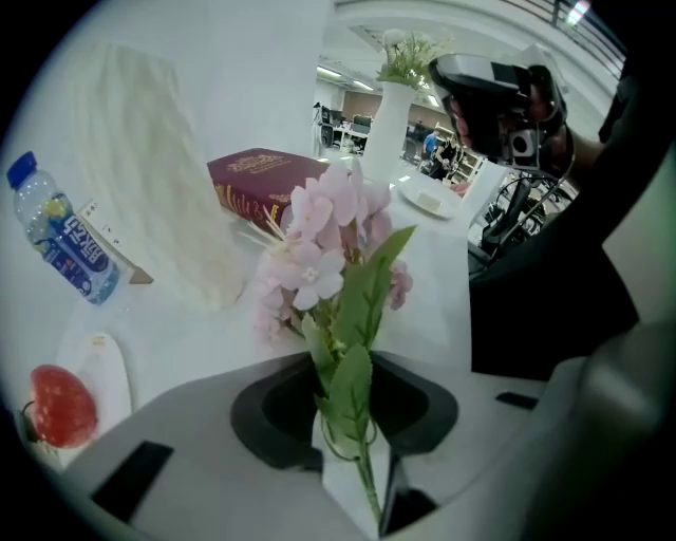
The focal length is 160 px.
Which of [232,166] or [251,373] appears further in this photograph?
[232,166]

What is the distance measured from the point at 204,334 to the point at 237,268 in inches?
2.69

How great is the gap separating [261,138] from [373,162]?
29.5 cm

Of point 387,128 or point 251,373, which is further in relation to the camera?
point 387,128

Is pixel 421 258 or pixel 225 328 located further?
pixel 421 258

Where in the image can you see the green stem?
[365, 476]

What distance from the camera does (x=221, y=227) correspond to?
0.099 meters

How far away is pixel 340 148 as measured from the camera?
4249 millimetres

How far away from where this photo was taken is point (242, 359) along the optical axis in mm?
108

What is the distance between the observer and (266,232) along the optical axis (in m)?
0.190

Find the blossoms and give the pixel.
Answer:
(322, 237)

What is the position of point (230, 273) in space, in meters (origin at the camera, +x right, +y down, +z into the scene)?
(-0.093, 0.001, 0.121)

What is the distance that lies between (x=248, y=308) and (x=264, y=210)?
0.113 meters

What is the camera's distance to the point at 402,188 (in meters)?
0.371

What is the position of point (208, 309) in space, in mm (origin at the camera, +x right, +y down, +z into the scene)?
(-120, 34, 120)

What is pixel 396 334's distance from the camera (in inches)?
5.58

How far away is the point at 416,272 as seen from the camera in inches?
7.77

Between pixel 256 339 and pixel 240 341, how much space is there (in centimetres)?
1.5

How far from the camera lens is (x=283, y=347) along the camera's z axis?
0.122 meters
